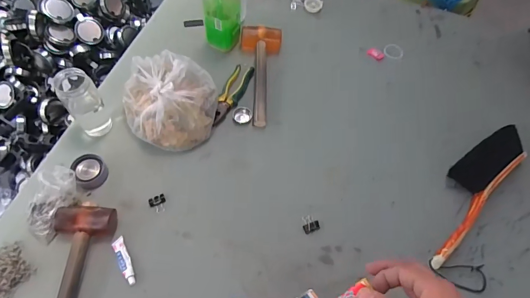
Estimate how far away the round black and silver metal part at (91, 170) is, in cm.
73.0
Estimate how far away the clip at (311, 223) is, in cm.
71.7
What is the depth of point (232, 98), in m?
0.842
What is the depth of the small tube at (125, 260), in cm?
65.2
